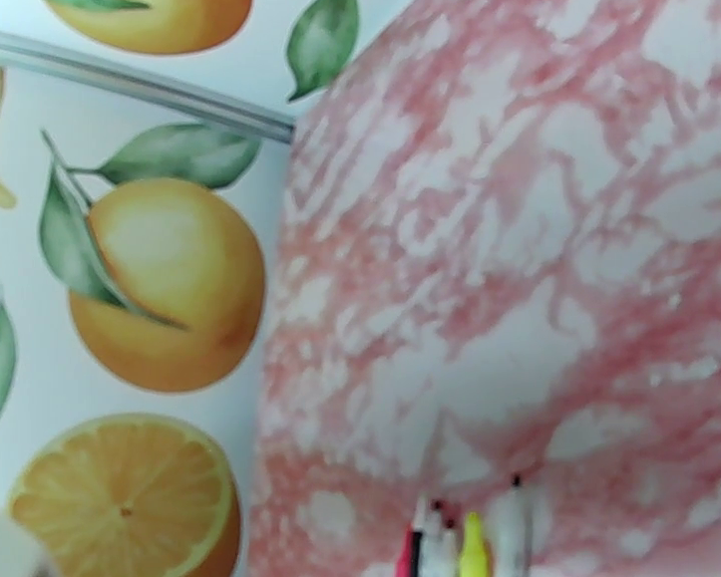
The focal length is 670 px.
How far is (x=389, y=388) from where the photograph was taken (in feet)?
1.609

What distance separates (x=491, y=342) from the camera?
0.397 metres

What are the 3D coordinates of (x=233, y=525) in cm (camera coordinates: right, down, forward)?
(-16.3, 29.2, 78.3)

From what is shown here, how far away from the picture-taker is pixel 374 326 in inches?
21.12

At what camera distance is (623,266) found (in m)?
0.313

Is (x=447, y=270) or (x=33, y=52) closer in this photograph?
(x=447, y=270)

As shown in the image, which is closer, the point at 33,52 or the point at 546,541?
the point at 546,541

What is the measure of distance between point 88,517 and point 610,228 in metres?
0.661

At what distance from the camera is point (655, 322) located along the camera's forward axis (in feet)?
0.939

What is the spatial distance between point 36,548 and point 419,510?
334 mm

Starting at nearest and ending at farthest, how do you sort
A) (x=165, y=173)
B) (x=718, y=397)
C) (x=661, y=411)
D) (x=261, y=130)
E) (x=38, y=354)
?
(x=718, y=397) → (x=661, y=411) → (x=38, y=354) → (x=165, y=173) → (x=261, y=130)

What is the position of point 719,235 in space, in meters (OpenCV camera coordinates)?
(0.157, -0.025, 0.263)

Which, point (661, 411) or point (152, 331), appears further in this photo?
point (152, 331)

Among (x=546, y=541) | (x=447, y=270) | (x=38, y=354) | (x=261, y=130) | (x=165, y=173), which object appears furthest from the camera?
(x=261, y=130)

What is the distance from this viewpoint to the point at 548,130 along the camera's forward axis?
0.390 metres

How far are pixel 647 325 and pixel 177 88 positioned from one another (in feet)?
2.418

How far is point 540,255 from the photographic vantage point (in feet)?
1.223

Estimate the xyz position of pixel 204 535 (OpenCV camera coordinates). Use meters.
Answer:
(-0.197, 0.300, 0.764)

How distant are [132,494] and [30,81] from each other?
0.552m

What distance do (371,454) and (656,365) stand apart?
0.866 ft

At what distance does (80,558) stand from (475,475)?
1.793ft

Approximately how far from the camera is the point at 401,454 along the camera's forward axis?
45.6 cm

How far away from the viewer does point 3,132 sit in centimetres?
75.0
